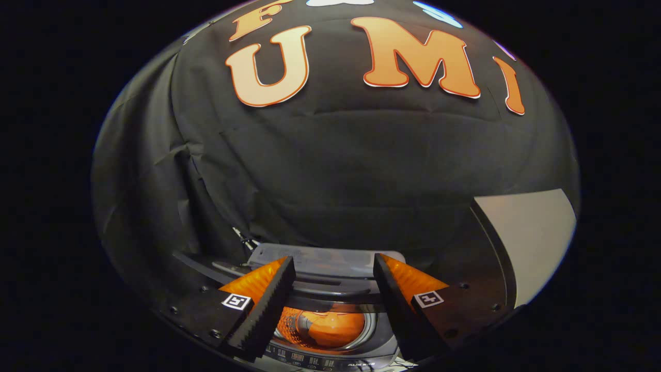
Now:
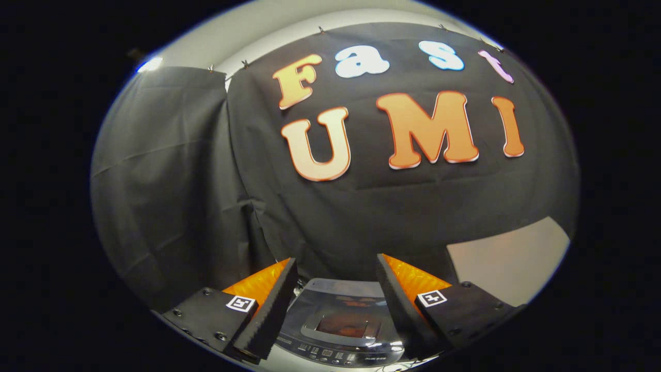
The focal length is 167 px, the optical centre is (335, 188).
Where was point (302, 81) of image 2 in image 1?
[263, 16]
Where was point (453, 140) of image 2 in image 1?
[450, 71]
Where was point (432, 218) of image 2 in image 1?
[419, 158]
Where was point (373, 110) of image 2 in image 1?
[345, 28]
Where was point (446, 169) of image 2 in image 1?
[440, 101]
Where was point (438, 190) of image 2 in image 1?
[429, 122]
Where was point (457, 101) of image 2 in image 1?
[455, 41]
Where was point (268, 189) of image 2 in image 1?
[210, 129]
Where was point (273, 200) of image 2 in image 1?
[216, 141]
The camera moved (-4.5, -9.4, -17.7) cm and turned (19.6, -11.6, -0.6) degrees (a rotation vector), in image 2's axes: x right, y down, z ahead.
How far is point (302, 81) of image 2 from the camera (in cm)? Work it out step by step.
Same point in image 1: (263, 16)
Lens distortion: too large to triangulate
Depth by eye ≈ 63.4 cm
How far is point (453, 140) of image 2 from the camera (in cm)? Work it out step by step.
Same point in image 1: (450, 71)
Lens distortion: too large to triangulate
Depth by eye ≈ 49.1 cm
